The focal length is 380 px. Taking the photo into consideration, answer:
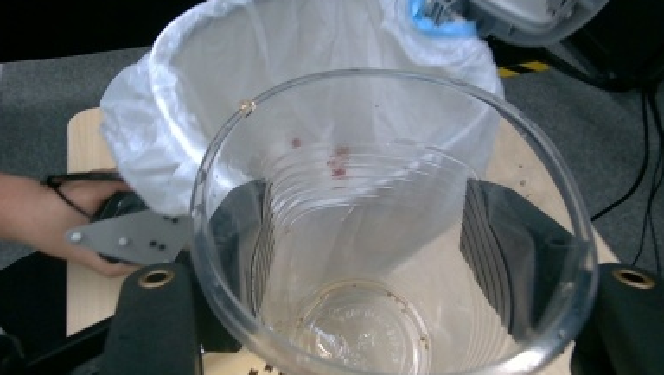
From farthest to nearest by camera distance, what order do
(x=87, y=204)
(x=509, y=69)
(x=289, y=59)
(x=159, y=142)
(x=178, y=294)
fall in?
(x=509, y=69), (x=289, y=59), (x=87, y=204), (x=159, y=142), (x=178, y=294)

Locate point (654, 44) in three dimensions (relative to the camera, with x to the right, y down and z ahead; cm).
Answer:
(114.8, -51.1, 131.2)

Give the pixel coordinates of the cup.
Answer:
(350, 318)

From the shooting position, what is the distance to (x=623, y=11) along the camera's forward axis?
1.35m

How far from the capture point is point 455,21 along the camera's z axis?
0.26m

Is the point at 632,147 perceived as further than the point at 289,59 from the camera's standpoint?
Yes

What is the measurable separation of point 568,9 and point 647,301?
18.6 centimetres

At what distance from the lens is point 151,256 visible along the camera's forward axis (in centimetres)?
27.8

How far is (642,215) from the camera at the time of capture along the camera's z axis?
1227 mm

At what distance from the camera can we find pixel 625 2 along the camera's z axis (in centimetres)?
133.2

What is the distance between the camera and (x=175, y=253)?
0.938 feet

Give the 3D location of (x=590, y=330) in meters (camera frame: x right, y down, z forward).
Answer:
(0.046, 0.025, 0.066)

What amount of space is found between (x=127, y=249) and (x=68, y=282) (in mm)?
179

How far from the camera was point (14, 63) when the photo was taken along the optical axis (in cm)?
138.9

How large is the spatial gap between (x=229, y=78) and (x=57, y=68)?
1.47 m

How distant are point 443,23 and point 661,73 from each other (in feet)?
5.70

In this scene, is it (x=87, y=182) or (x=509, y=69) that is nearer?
(x=87, y=182)

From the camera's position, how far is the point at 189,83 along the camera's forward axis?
0.26 metres
